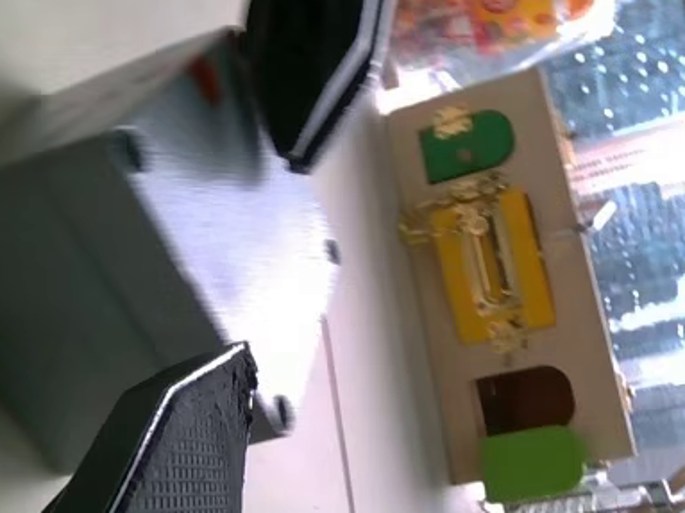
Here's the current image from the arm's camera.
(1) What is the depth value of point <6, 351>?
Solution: 13.0 cm
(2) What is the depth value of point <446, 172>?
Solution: 45.7 cm
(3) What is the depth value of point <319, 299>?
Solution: 17.3 cm
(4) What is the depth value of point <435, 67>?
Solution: 52.2 cm
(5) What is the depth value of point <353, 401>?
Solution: 30.8 cm
